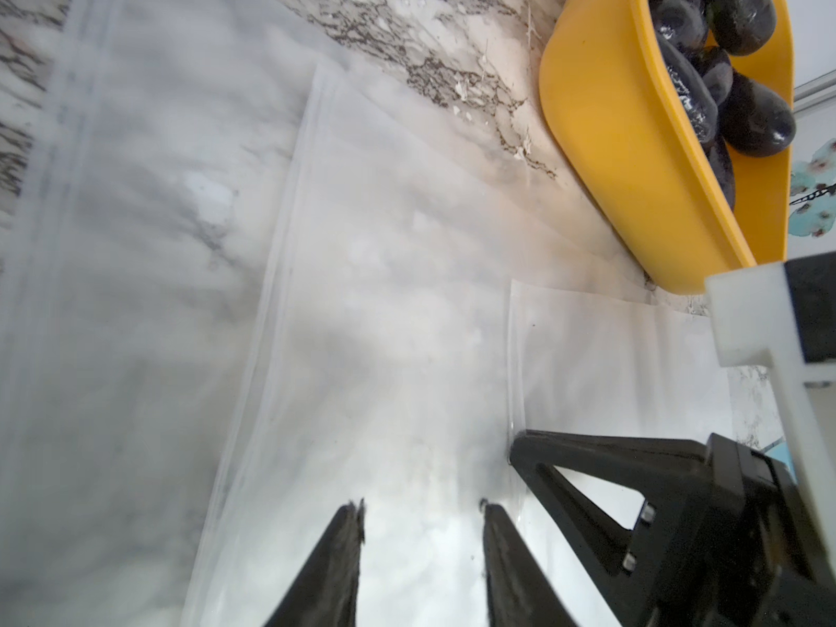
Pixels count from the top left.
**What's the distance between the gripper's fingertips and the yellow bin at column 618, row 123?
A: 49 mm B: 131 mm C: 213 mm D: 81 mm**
C

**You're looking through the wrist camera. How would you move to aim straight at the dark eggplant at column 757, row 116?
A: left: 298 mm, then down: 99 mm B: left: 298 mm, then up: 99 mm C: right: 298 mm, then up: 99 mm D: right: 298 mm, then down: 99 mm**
C

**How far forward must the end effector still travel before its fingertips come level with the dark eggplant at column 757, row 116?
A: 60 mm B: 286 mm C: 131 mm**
B

